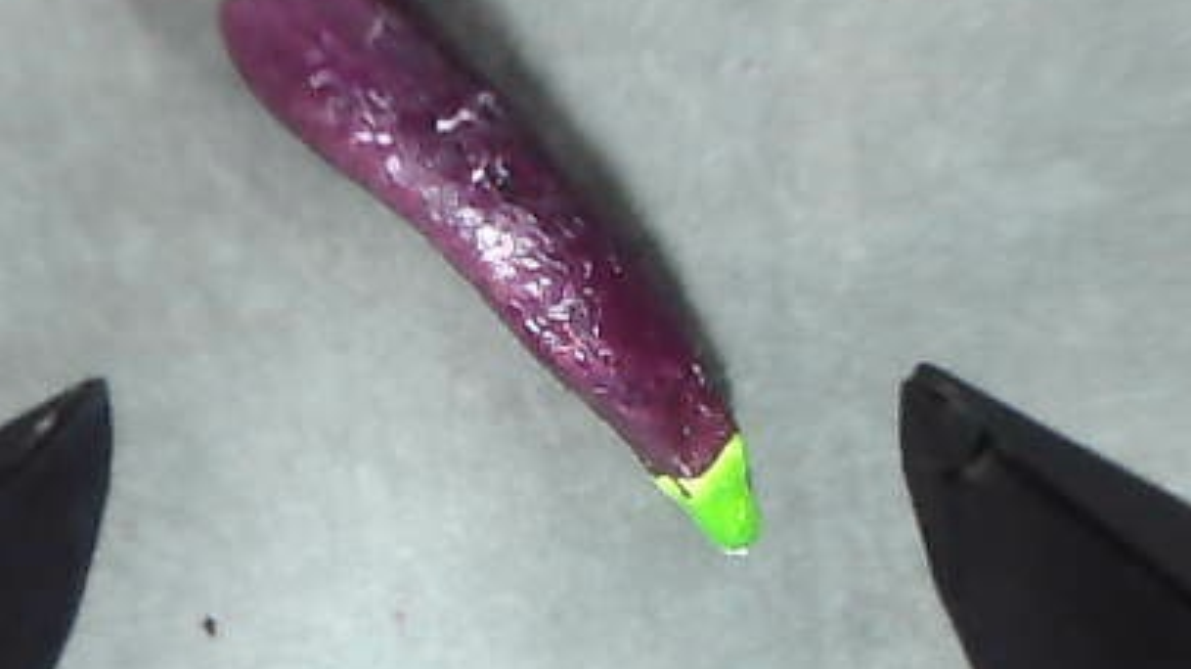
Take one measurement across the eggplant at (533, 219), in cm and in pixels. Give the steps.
Real span ≈ 3.0 cm
Opposite edges: (470, 283), (570, 183)
Apparent span = sqrt((570 - 470)^2 + (283 - 183)^2) = 141 px
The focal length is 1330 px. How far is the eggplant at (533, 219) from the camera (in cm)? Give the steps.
Distance = focal length * real span / apparent span = 1330 * 3.0 / 141 = 28.3 cm
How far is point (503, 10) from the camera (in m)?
0.305
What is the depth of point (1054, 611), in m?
0.105
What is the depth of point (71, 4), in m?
0.296
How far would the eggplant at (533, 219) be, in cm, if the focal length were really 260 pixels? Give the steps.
Distance = focal length * real span / apparent span = 260 * 3.0 / 141 = 5.5 cm
